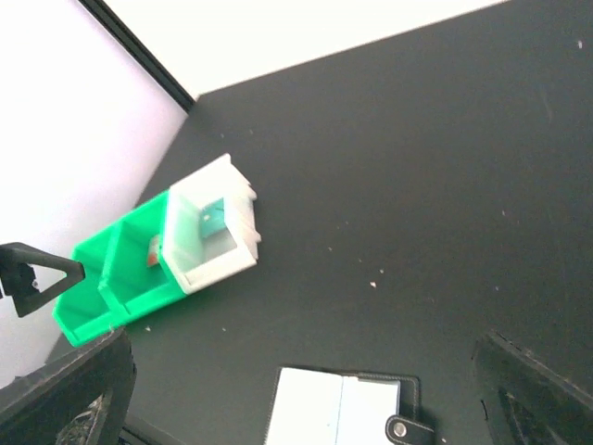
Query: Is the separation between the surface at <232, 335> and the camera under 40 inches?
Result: Yes.
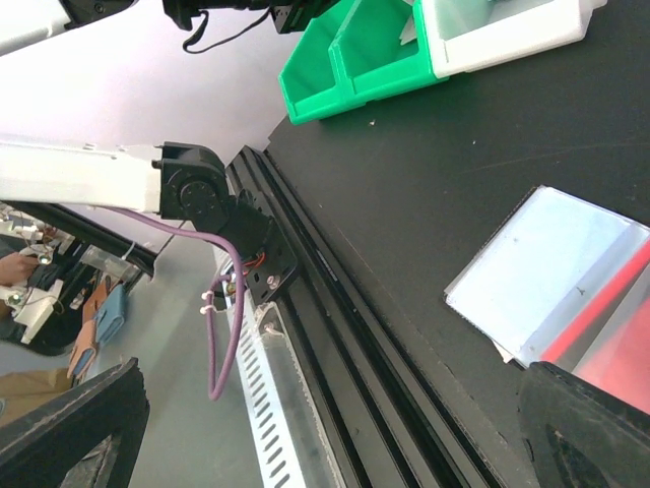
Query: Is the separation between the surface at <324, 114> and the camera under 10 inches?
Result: No.
